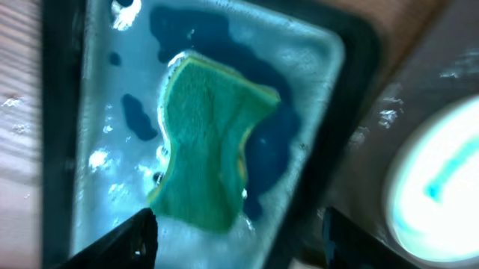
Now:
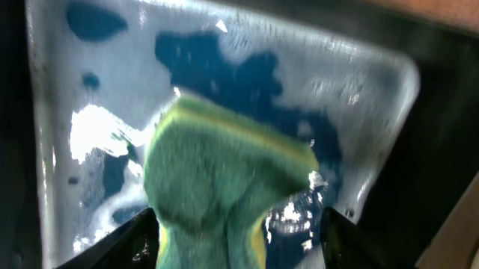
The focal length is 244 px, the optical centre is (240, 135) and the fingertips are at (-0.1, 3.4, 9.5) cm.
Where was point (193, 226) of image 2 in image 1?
[198, 137]
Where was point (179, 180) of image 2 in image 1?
[192, 101]
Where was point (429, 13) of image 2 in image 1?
[346, 10]
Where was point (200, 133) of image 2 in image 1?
[206, 70]
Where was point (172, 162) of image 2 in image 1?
[188, 88]
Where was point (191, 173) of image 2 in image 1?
[200, 97]
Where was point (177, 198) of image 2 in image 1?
[189, 114]
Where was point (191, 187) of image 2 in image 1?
[198, 106]
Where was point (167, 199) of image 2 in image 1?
[182, 115]
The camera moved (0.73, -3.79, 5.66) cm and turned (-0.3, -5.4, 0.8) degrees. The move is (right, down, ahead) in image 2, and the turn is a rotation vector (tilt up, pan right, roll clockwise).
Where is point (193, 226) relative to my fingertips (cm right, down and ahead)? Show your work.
Match in image 1: (198, 137)
Lens distortion: small
With the camera's turn undone = (198, 137) rotated by (0.3, 5.4, -0.8) degrees = (221, 136)
Shift in y = 136 - 226 = -90 px
Pixels from centre = 136 - 135 = 1 px
Depth = (focal length × move down - pixels from centre × move ahead) / shift = (244 × (-3.79) - 1 × 5.66) / (-90) = (-924.76 - 5.66) / (-90) = -930.42 / (-90) = 10.3 cm
Right of the camera = (x - centre x) × depth / focal length = (193 - 240) × 10.3 / 244 = -2.0 cm
Down from the camera = (y - centre y) × depth / focal length = (226 - 135) × 10.3 / 244 = 3.8 cm
From the fingertips = (right, down, depth) - fingertips = (-2.0, 3.8, 10.3) - (-0.1, 3.4, 9.5) = (-1.9, 0.4, 0.8) cm
Between the fingers? yes
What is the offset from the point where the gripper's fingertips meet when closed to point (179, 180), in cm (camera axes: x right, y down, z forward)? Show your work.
Match in image 1: (192, 101)
Lens distortion: small
With the camera's turn undone = (192, 101) rotated by (0.3, 5.4, -0.8) degrees = (215, 101)
Shift in y = 101 - 180 = -79 px
Pixels from centre = 101 - 135 = -34 px
Depth = (focal length × move down - pixels from centre × move ahead) / shift = (244 × (-3.79) - (-34) × 5.66) / (-79) = (-924.76 - (-192.44)) / (-79) = -732.32 / (-79) = 9.3 cm
Right of the camera = (x - centre x) × depth / focal length = (179 - 240) × 9.3 / 244 = -2.3 cm
Down from the camera = (y - centre y) × depth / focal length = (180 - 135) × 9.3 / 244 = 1.7 cm
From the fingertips = (right, down, depth) - fingertips = (-2.3, 1.7, 9.3) - (-0.1, 3.4, 9.5) = (-2.2, -1.7, -0.2) cm
Between the fingers? maybe
